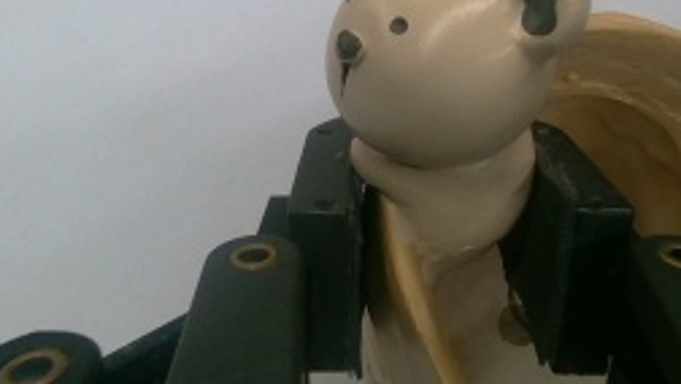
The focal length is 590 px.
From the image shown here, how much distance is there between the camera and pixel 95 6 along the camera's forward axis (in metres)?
0.194

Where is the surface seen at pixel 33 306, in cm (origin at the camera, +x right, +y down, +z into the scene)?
(-7.4, 2.8, 14.7)

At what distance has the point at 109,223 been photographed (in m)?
0.158

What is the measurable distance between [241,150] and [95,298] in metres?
0.054

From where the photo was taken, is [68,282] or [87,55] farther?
[87,55]

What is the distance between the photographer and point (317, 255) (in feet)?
0.256

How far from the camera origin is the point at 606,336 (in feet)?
0.255

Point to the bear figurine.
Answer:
[452, 77]

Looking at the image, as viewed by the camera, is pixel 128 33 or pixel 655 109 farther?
pixel 128 33

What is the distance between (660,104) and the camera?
8.2cm

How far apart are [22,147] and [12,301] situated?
1.78 inches

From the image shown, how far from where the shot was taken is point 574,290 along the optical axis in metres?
0.077

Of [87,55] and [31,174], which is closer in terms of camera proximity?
[31,174]

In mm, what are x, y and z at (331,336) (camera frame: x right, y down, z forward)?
(-1, 19, 80)

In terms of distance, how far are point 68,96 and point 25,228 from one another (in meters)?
0.043

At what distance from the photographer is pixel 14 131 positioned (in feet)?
0.561

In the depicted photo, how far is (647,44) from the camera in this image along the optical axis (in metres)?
0.076
